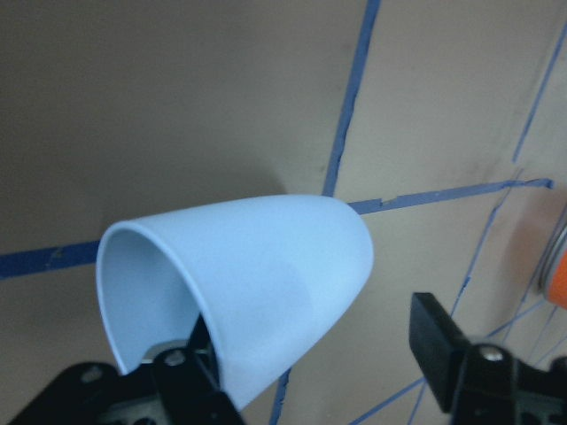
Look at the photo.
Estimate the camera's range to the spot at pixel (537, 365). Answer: 36.1 inches
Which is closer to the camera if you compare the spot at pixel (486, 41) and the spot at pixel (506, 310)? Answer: the spot at pixel (486, 41)
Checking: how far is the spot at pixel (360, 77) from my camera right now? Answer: 8.7 inches
